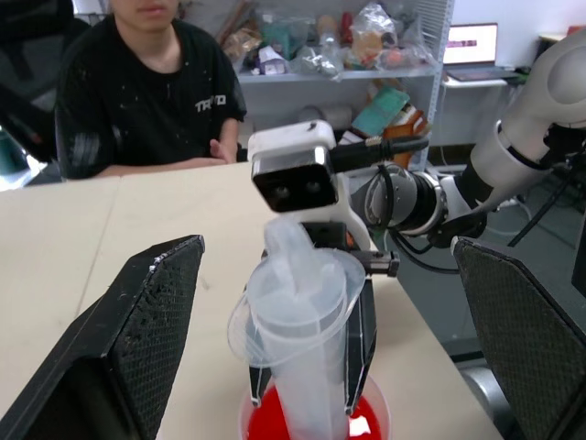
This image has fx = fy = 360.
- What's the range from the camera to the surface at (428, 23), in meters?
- ~1.449 meters
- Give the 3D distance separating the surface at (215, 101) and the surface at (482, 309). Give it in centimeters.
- ~95.7 centimeters
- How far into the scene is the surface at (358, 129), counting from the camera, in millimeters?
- ~1519 millimeters
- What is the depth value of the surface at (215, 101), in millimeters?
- ~947 millimeters
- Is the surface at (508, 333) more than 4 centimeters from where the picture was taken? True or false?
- true
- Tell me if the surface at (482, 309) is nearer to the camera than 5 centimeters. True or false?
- false
